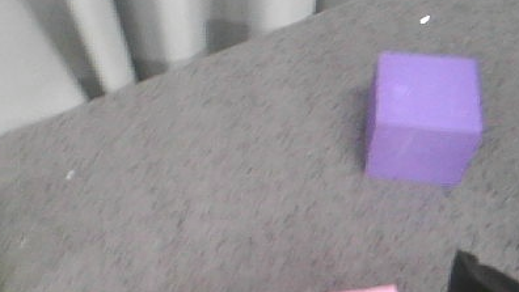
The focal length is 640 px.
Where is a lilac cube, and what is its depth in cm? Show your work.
Location: (423, 121)
Edges: (421, 181), (429, 55)
Size in pixels = sqrt((429 - 421)^2 + (181 - 55)^2) = 126 px
Real size: about 8.0 cm
Distance = focal length * real size / size in pixels = 640 * 8.0 / 126 = 40.6 cm
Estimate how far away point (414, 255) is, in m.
0.394
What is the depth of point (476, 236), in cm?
39.9
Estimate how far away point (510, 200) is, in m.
0.413
